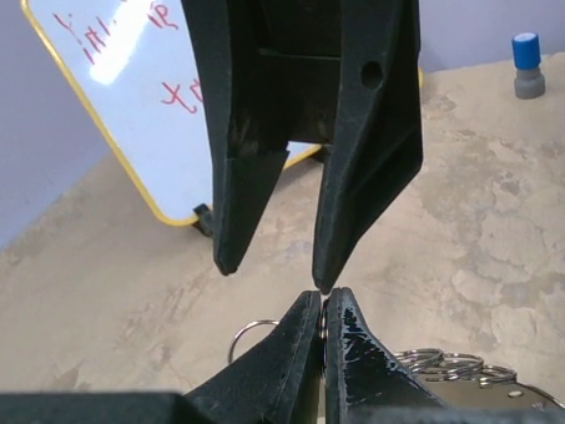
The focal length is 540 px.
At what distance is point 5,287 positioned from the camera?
622mm

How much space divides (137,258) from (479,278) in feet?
1.15

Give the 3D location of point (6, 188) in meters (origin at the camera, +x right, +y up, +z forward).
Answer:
(-0.361, 0.031, 0.763)

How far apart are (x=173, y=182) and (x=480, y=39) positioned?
0.43 m

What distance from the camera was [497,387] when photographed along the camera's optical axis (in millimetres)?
293

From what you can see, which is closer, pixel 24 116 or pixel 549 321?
pixel 549 321

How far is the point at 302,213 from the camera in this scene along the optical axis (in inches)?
20.85

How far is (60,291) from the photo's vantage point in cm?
57.3

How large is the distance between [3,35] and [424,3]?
561 mm

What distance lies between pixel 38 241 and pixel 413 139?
58.5cm

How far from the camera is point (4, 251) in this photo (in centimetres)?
69.9

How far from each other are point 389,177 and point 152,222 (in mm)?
444

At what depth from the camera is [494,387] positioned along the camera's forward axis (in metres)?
0.29

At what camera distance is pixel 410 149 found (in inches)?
8.81

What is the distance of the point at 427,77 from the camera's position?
68.4cm

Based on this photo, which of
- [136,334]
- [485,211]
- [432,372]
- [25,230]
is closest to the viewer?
[432,372]

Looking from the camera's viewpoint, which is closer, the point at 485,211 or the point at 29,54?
the point at 485,211

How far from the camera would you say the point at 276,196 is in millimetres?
574

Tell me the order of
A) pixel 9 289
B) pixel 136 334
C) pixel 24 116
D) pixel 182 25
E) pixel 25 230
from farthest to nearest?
pixel 24 116
pixel 25 230
pixel 9 289
pixel 182 25
pixel 136 334

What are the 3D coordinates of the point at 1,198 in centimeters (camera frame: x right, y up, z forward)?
(-36.5, 1.7, 75.8)

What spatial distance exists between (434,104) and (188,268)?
13.19 inches

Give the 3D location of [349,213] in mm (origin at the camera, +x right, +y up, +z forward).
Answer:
(26, -1, 199)

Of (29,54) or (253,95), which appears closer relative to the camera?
(253,95)
